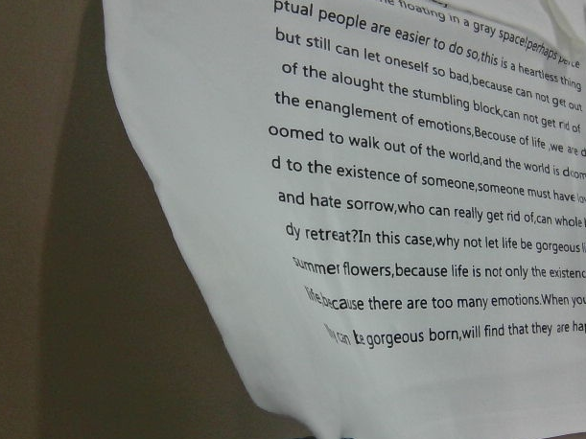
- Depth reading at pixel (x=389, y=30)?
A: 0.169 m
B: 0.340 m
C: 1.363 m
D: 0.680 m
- B
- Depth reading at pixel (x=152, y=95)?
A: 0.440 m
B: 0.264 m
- B
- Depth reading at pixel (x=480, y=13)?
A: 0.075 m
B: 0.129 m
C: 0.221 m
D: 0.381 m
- D
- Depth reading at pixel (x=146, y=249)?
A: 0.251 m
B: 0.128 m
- A
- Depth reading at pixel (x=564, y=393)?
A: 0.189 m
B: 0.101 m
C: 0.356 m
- C
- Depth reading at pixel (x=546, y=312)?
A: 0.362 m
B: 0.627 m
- A
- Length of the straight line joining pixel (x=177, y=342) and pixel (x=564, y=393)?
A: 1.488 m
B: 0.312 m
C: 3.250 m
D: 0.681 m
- B
